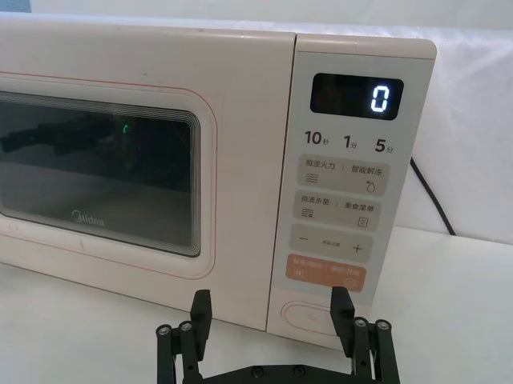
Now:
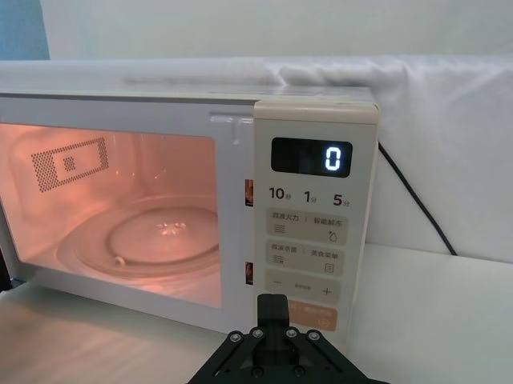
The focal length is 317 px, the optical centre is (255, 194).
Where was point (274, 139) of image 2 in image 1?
[317, 75]
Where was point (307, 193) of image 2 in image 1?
[347, 137]
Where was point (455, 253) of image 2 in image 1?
[454, 233]
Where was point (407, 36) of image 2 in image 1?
[417, 12]
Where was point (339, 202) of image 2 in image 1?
[382, 148]
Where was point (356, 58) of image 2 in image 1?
[370, 28]
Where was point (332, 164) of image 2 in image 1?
[378, 105]
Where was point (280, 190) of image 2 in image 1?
[317, 134]
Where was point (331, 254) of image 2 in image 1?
[366, 207]
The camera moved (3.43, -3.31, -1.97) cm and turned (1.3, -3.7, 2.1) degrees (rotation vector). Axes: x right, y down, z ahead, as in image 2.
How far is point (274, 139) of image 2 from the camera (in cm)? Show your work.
In image 1: (317, 75)
Lens distortion: small
With the camera's turn undone = (317, 75) rotated by (-1.3, 3.7, -2.1) degrees = (334, 79)
Parallax in x = 334 − 274 = 60 px
Pixels from centre = 334 − 255 = 79 px
Depth = (focal length × move right − pixels from centre × move ahead) / parallax = (317 × 3.43 − 79 × (-1.97)) / 60 = (1087.31 − (-155.63)) / 60 = 1242.94 / 60 = 20.7 cm
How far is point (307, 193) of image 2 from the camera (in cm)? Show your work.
In image 1: (347, 137)
Lens distortion: small
With the camera's turn undone = (347, 137) rotated by (-1.3, 3.7, -2.1) degrees = (367, 140)
Parallax in x = 367 − 307 = 60 px
Pixels from centre = 367 − 255 = 112 px
Depth = (focal length × move right − pixels from centre × move ahead) / parallax = (317 × 3.43 − 112 × (-1.97)) / 60 = (1087.31 − (-220.64)) / 60 = 1307.95 / 60 = 21.8 cm
